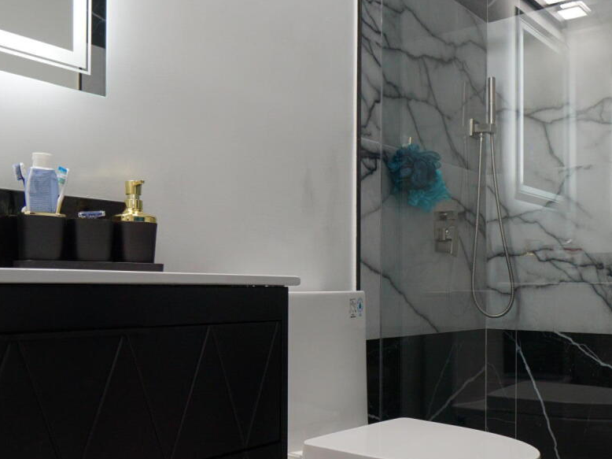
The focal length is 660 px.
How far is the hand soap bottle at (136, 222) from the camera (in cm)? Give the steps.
Opposite edges: (136, 179), (136, 265)
Real span: about 16.0 cm
Apparent span = 265 - 179 = 86 px
Depth = focal length * real span / apparent span = 660 * 16.0 / 86 = 122.8 cm
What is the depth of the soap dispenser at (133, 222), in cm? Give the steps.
Opposite edges: (136, 179), (135, 265)
Real span: about 16.0 cm
Apparent span = sqrt((136 - 135)^2 + (265 - 179)^2) = 86 px
Depth = focal length * real span / apparent span = 660 * 16.0 / 86 = 122.8 cm
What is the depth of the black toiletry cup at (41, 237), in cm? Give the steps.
Opposite edges: (41, 213), (41, 264)
Real span: about 8.9 cm
Apparent span = 264 - 213 = 51 px
Depth = focal length * real span / apparent span = 660 * 8.9 / 51 = 115.2 cm
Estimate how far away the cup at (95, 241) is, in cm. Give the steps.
Opposite edges: (97, 212), (96, 263)
Real span: about 9.2 cm
Apparent span = sqrt((97 - 96)^2 + (263 - 212)^2) = 51 px
Depth = focal length * real span / apparent span = 660 * 9.2 / 51 = 119.1 cm
